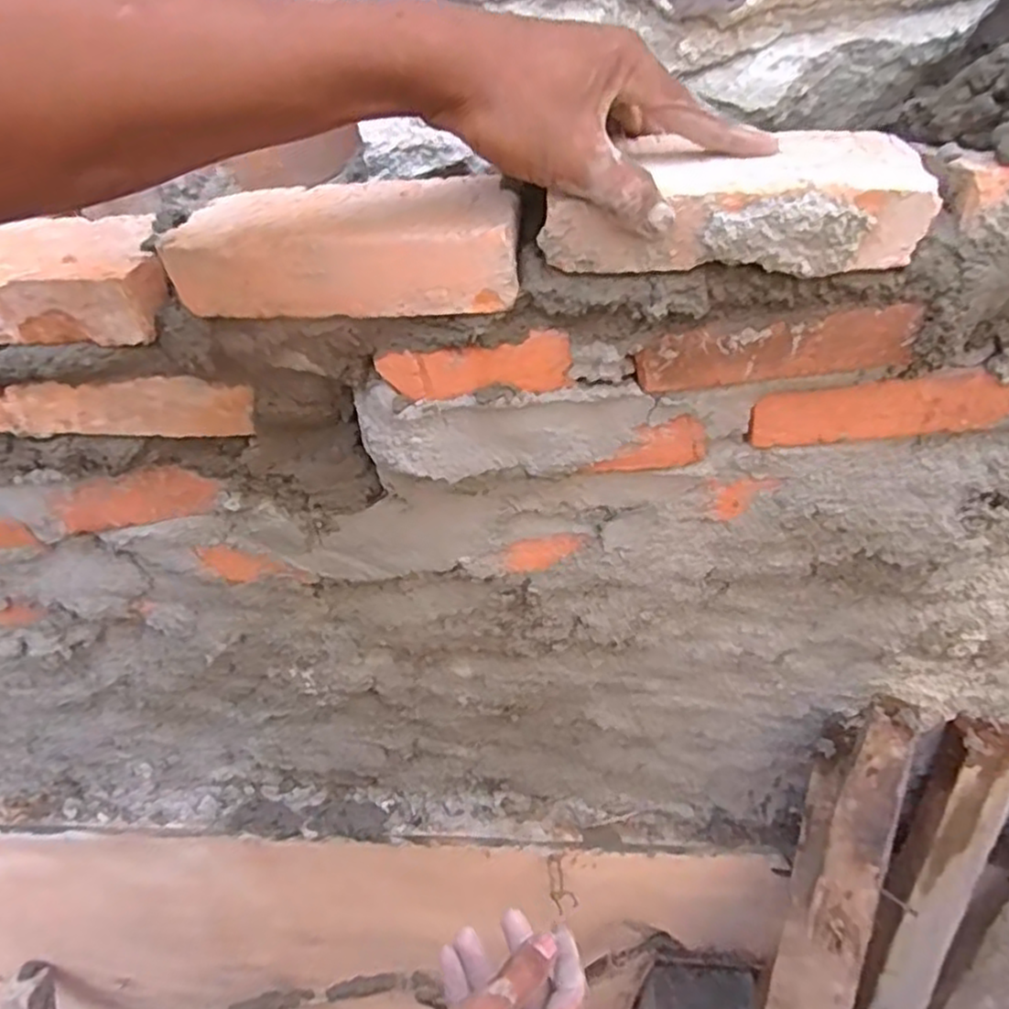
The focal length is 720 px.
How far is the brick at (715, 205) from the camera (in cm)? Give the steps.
Edge pixels: (547, 202), (942, 202)
True size: about 19.7 cm
Apparent size = 942 - 547 = 395 px
Depth = focal length * true size / apparent size = 720 * 19.7 / 395 = 35.9 cm
